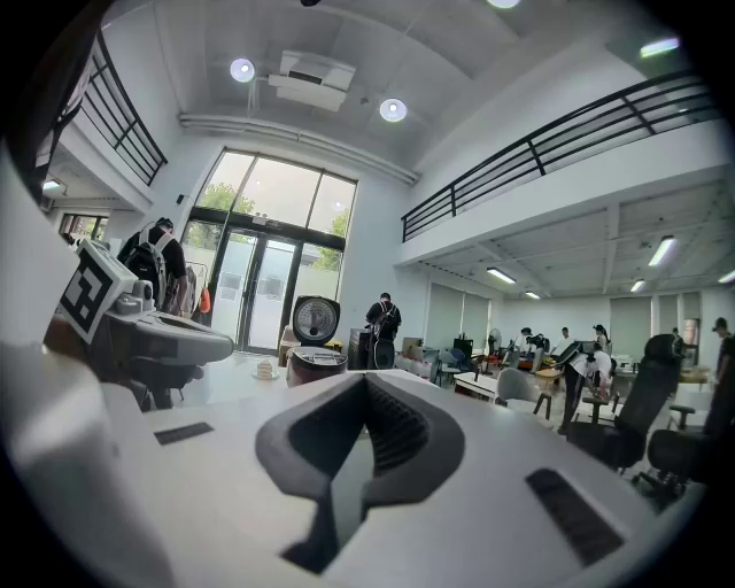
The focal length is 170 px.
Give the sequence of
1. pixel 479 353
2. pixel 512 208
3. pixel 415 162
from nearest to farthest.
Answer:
pixel 512 208 → pixel 415 162 → pixel 479 353

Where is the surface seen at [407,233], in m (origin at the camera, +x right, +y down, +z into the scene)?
(0.948, -1.404, 4.059)

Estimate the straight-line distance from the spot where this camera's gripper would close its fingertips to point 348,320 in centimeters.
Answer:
348.3

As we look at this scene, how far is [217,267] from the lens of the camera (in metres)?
2.79

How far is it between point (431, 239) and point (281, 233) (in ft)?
9.76

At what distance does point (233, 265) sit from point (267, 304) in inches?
41.43

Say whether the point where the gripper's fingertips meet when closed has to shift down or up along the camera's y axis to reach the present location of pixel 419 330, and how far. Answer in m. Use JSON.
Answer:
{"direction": "down", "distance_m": 0.930}

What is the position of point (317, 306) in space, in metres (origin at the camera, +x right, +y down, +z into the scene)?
(-0.279, 0.082, 0.932)

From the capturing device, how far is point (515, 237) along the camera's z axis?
2171 millimetres

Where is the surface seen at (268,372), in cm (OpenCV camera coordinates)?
(-52.0, 42.4, 78.0)

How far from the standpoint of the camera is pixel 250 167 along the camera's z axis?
3081mm

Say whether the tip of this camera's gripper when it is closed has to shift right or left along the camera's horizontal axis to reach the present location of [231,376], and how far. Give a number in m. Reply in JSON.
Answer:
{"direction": "left", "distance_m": 0.678}

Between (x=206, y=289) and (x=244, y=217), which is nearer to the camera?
(x=206, y=289)

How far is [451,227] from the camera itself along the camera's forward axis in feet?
8.09

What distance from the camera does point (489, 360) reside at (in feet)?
15.35

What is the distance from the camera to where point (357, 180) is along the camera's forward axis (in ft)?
13.20

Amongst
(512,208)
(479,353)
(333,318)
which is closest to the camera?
(333,318)

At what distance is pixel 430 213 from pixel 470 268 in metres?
1.76

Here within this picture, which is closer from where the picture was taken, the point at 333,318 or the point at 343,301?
the point at 333,318

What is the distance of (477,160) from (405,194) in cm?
229.8

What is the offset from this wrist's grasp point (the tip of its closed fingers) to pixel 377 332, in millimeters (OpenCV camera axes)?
(136, 541, 2340)

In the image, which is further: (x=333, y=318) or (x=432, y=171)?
(x=432, y=171)

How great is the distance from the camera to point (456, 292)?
4.94 meters

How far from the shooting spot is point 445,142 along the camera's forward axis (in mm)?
2824

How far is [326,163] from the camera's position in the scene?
11.695 feet

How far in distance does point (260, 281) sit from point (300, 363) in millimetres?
3230

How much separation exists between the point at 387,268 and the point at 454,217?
73.77 inches
